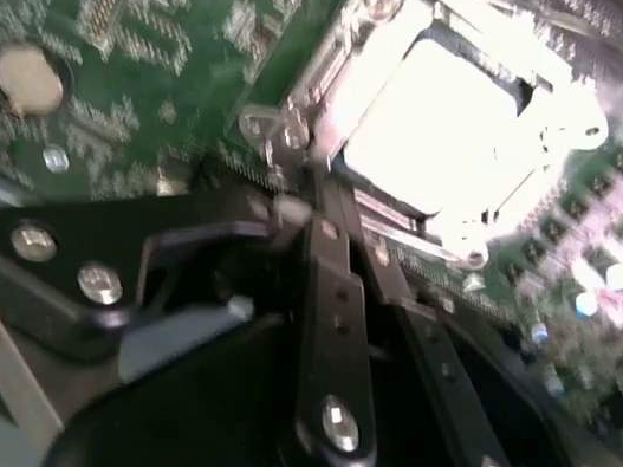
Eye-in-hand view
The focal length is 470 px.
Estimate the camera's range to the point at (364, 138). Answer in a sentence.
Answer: From the viewpoint of this photo, the point at (364, 138) is 146 mm away.
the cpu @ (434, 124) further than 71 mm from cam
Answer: Yes
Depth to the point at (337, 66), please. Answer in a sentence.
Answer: From the lens, the point at (337, 66) is about 138 mm away.
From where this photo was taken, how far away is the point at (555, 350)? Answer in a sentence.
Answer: The distance from the camera to the point at (555, 350) is 200 mm.
